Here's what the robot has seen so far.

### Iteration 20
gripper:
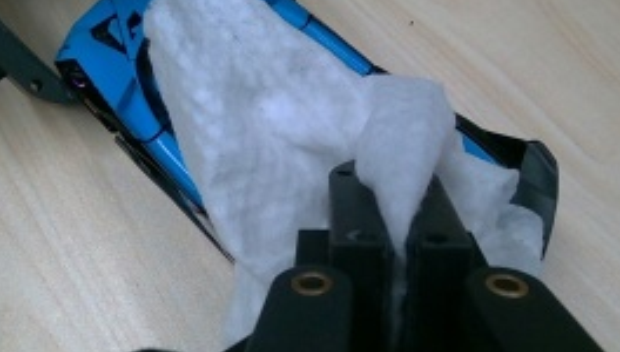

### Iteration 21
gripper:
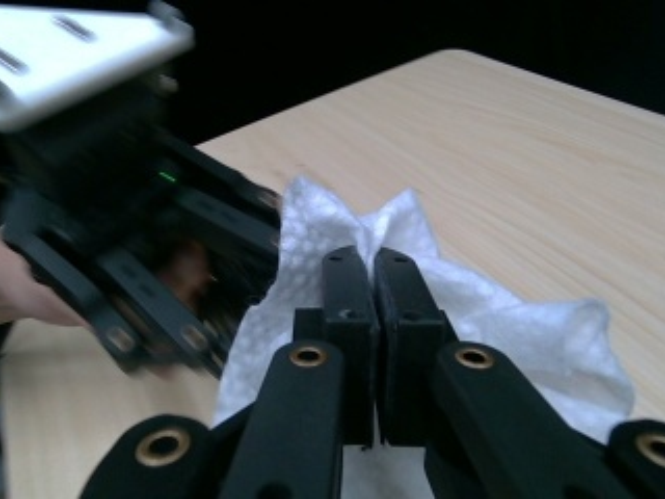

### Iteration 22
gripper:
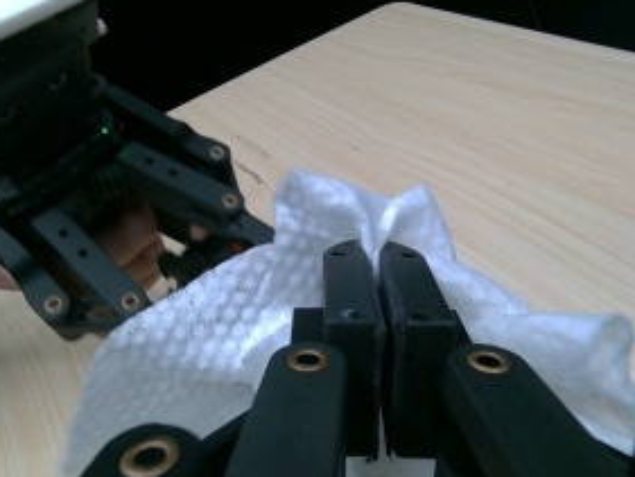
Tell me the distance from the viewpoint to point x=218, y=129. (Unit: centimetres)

The range from the camera to point x=218, y=129 is 49.0 cm.

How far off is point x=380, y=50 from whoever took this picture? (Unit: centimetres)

In camera coordinates, point x=380, y=50 has a depth of 54.6 cm.

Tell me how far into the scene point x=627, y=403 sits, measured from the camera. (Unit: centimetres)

Point x=627, y=403 is at a depth of 9.0 cm.

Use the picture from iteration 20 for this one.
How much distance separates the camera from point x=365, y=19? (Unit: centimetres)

Point x=365, y=19 sits 17.7 cm from the camera.

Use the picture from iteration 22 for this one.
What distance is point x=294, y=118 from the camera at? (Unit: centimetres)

The depth of point x=294, y=118 is 47.5 cm.

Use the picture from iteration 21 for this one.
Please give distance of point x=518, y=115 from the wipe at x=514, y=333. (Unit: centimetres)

Taking depth into account, point x=518, y=115 and the wipe at x=514, y=333 are 43.2 cm apart.

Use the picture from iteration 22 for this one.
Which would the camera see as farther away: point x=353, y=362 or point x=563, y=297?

Checking point x=353, y=362 against point x=563, y=297, the farther from the camera turns out to be point x=563, y=297.

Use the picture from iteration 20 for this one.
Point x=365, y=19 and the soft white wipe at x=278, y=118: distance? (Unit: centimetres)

distance from point x=365, y=19 to the soft white wipe at x=278, y=118 is roughly 8.9 cm

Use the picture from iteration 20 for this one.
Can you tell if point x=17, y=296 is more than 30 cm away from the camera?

No

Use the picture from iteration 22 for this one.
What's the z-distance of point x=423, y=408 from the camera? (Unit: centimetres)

Judging by eye, point x=423, y=408 is 7.5 cm from the camera.

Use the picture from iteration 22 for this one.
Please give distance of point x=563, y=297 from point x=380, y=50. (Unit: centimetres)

A straight line from point x=563, y=297 to point x=380, y=50 would be 37.1 cm long.

